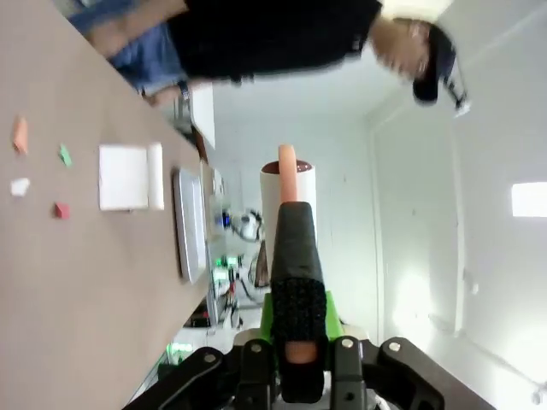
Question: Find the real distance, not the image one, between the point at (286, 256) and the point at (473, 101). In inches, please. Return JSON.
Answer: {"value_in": 97.1}

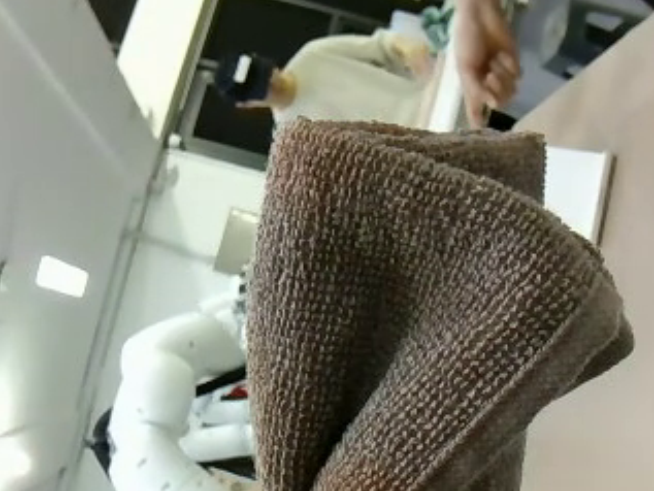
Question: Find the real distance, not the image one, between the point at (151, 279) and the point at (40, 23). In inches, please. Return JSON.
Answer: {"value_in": 121.4}

